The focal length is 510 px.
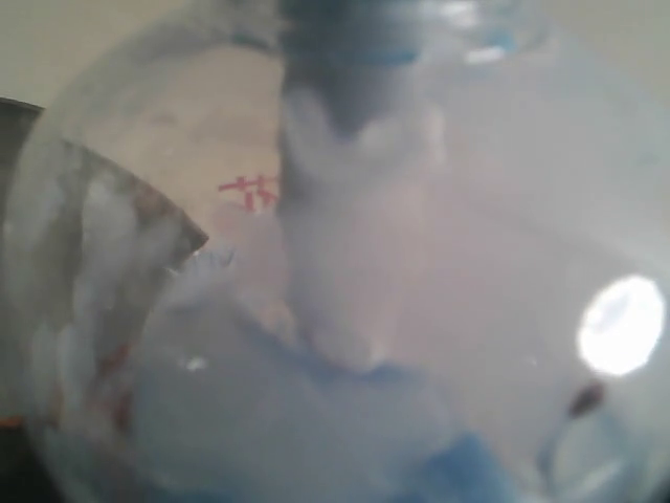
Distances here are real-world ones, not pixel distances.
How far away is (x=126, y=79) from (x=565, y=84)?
0.293m

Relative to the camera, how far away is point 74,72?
323 mm

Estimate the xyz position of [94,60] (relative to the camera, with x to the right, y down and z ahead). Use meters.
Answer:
(-0.154, -0.109, 0.336)

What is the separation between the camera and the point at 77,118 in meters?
0.278

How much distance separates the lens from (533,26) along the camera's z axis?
386mm

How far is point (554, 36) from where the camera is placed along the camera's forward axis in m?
0.388

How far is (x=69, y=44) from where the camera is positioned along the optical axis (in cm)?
34.0

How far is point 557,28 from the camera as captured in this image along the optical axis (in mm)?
391

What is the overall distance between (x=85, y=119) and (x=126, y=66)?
0.055 meters

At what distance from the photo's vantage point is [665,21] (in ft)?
1.230

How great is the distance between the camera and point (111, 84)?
0.989 ft

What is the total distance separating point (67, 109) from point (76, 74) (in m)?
0.047

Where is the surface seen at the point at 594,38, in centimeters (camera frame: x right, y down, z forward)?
(19.7, -14.5, 39.4)

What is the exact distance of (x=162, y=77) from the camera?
1.022 ft

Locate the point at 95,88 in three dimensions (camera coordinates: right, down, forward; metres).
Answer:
(-0.136, -0.081, 0.298)
